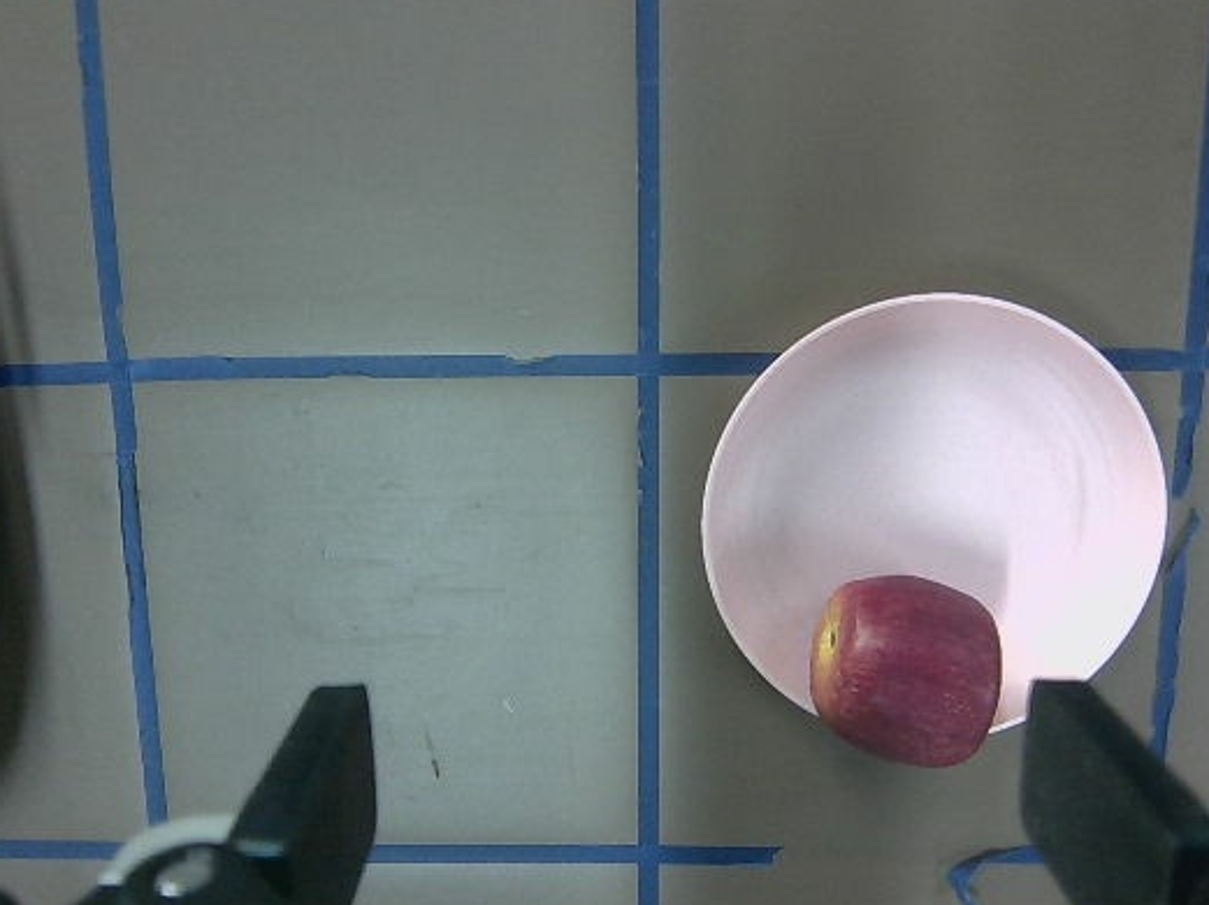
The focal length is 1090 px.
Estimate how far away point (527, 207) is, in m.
0.471
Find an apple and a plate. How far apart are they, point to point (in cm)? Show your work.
Apple: at (910, 671), depth: about 42.3 cm
Plate: at (971, 453), depth: about 48.0 cm
Difference across the image: about 9.5 cm
Depth difference = 48.0 - 42.3 = 5.7 cm
Total distance = sqrt(difference across the image^2 + depth difference^2) = sqrt(9.5^2 + 5.7^2) = 11.1 cm
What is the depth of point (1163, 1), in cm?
44.9
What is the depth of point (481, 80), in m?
0.461
